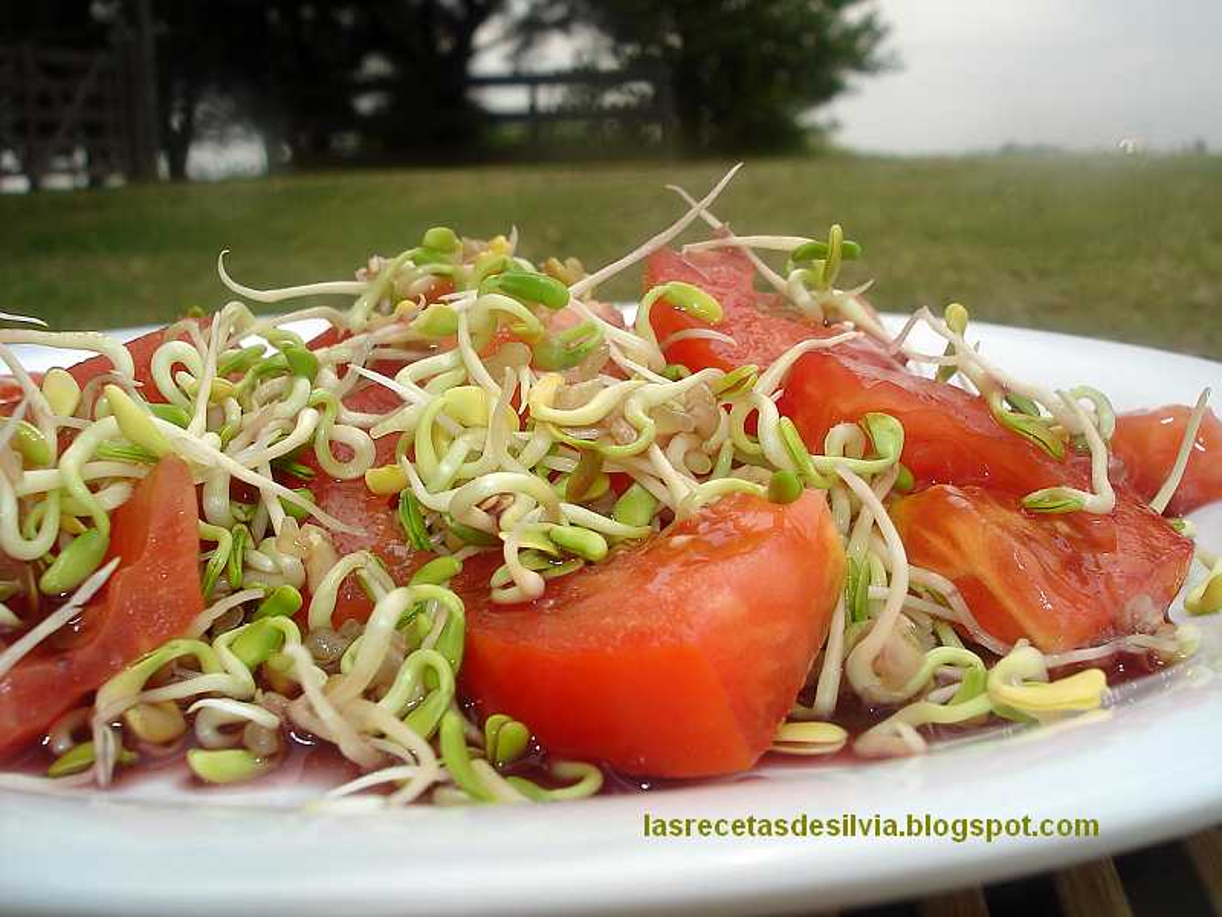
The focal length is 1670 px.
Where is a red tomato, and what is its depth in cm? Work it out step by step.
Location: (666, 642)
Endpoints: (483, 706), (840, 578)
Span in pixels = √((840 − 483)² + (706 − 578)²) = 379 px
Physical span ≈ 4.8 cm
Distance from the camera = focal length × physical span ÷ span in pixels = 1670 × 4.8 ÷ 379 = 21.2 cm
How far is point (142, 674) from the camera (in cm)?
21.9
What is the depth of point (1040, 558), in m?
0.230
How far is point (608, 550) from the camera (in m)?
0.228
